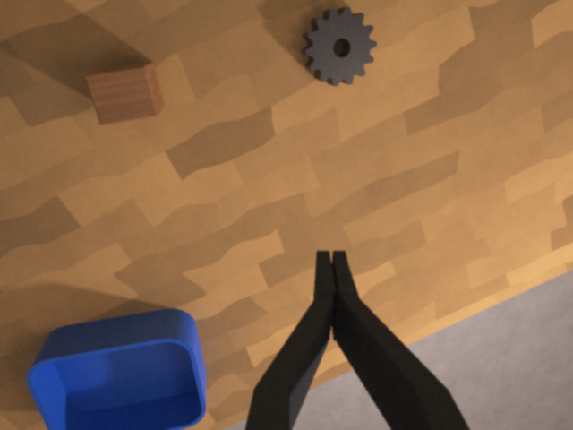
Q1. how far is the block at (125, 93) from the tray at (122, 376) in real life
A1. About 268 mm

Q2. Tell me by how much the tray at (122, 376) is farther from the camera than the gear at (350, 43).
A2. About 95 mm

Q3. How far apart, point to point, are the gear at (350, 43) and pixel (486, 423)?
A3. About 1733 mm

Q4. Let me know the depth of the block at (125, 93).
A4. About 240 mm

Q5. Estimate the real-world distance between pixel (14, 168) and pixel (72, 294).
A5. About 112 mm

Q6. Give the depth of pixel (72, 294) relative to the camera.
A6. About 335 mm

Q7. Is the distance from the camera to pixel (14, 168) greater than the distance to pixel (380, 170)?
A7. No

